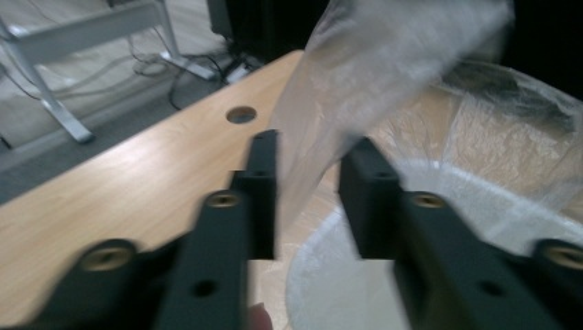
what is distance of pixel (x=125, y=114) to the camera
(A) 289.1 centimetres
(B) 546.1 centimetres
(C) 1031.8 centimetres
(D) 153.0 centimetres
(D)
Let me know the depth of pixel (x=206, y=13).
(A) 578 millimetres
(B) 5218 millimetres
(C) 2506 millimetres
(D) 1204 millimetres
(C)
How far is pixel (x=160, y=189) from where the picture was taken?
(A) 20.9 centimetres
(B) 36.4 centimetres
(B)
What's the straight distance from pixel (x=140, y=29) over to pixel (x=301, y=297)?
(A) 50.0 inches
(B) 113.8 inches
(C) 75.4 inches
(C)
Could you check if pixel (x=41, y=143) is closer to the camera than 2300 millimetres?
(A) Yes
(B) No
(A)
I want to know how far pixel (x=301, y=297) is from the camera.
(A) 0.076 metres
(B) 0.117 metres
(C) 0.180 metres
(B)
